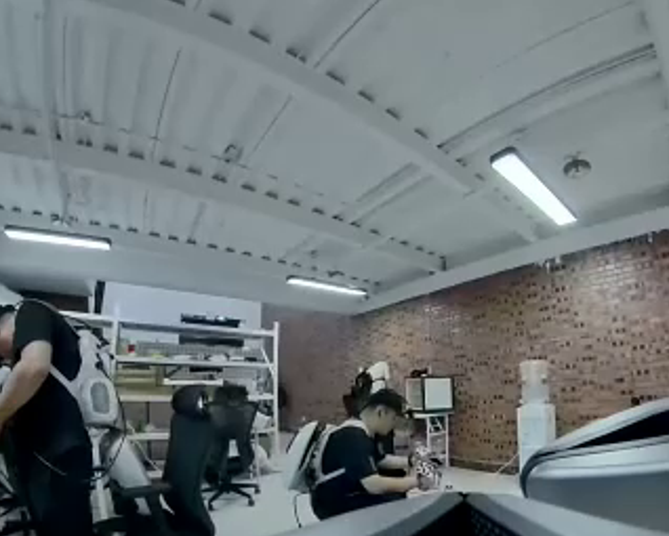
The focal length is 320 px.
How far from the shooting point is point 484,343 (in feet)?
11.137

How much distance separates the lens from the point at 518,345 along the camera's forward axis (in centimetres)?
299.2

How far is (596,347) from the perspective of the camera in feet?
7.284

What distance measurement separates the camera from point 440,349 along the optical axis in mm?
3987

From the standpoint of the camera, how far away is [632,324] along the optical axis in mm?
1994

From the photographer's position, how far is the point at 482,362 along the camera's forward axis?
131.33 inches

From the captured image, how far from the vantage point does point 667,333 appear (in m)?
1.683

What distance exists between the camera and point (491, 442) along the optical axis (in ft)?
9.380

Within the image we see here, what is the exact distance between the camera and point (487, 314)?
137.99 inches
